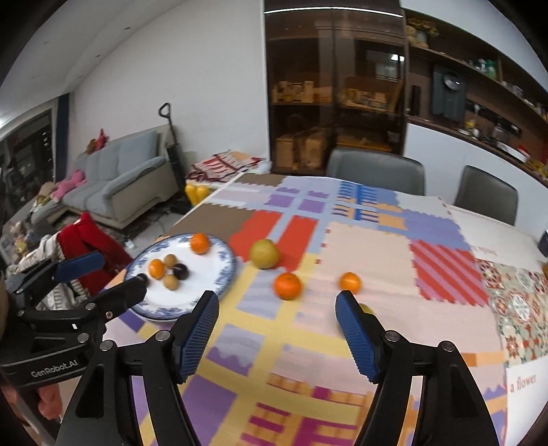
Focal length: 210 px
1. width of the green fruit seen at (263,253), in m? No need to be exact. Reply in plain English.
It's about 0.05 metres across.
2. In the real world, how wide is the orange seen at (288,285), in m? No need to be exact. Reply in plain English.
roughly 0.04 metres
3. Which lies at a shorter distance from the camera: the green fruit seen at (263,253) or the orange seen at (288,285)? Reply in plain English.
The orange is closer to the camera.
